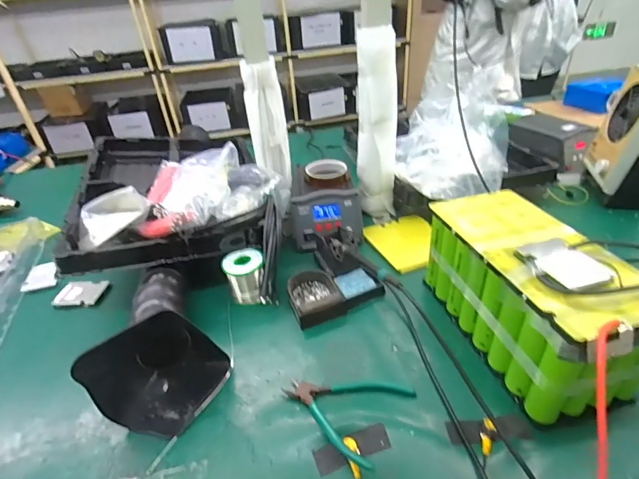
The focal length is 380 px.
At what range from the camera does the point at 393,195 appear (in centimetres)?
81.1

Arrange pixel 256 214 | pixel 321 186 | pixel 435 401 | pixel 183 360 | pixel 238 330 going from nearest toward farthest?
pixel 435 401 → pixel 183 360 → pixel 238 330 → pixel 256 214 → pixel 321 186

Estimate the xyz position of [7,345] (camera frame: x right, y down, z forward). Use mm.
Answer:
(-494, 168, 600)

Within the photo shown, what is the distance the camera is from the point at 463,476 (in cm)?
38.2

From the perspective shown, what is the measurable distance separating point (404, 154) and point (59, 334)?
732 mm

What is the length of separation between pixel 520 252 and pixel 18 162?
1.815 m

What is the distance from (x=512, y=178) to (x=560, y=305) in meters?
0.547

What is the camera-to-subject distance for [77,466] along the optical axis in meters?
0.434

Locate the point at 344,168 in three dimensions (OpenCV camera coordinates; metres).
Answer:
(0.050, -0.140, 0.748)

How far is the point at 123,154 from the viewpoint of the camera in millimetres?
895

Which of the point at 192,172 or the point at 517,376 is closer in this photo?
the point at 517,376

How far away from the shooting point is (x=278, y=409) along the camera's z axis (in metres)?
0.468

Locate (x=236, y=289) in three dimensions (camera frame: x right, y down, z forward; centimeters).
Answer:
(-13.8, 8.3, 62.6)

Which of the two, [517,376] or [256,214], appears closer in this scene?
[517,376]

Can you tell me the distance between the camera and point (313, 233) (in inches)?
28.39

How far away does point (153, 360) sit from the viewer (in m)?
0.491

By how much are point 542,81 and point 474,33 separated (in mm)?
1026

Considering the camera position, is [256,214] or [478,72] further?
[478,72]

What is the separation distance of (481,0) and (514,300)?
140.5cm

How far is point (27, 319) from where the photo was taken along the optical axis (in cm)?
64.7

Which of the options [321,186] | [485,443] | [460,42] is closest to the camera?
[485,443]

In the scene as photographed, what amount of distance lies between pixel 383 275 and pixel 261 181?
0.316 meters

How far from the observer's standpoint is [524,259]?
0.429 metres
